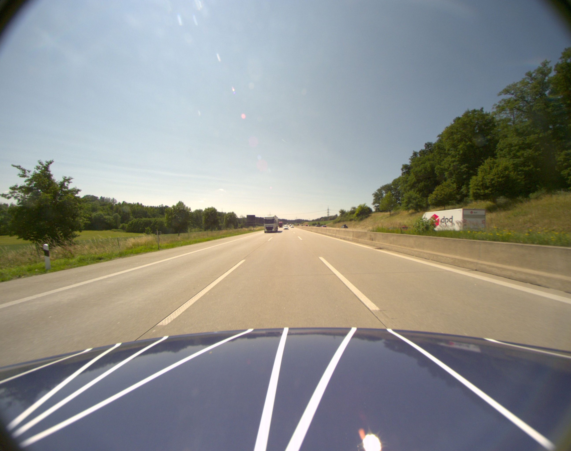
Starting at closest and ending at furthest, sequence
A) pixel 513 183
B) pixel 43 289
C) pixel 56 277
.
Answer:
pixel 43 289 → pixel 56 277 → pixel 513 183

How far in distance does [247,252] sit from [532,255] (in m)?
11.7

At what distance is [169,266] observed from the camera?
880cm

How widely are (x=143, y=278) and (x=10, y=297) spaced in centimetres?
281

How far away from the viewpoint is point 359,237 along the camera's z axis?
1617cm

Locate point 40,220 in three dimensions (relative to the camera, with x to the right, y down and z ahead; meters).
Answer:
(-21.81, -0.59, 17.80)

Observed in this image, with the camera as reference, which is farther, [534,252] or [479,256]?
[479,256]

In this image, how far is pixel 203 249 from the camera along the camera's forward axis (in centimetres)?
1512

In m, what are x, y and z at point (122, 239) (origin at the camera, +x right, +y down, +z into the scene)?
(-13.63, 0.96, 16.65)

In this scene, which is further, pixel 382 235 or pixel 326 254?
pixel 382 235

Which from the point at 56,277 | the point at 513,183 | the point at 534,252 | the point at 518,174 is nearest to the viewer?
the point at 534,252

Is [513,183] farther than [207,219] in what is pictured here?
No

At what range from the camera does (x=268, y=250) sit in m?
13.5

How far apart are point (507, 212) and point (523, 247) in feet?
72.9

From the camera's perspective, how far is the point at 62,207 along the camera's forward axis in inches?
713

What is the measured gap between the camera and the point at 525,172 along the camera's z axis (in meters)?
38.6

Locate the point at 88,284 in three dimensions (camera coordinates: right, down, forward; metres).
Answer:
(-6.18, 1.78, 6.25)

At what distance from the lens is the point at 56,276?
7.45 m

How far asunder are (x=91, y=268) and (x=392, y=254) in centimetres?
1432

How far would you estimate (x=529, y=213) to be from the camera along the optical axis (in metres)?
27.8

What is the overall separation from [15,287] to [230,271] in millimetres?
6470

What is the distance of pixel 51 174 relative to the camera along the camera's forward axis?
19.2m

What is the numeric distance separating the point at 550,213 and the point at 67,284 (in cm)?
4471
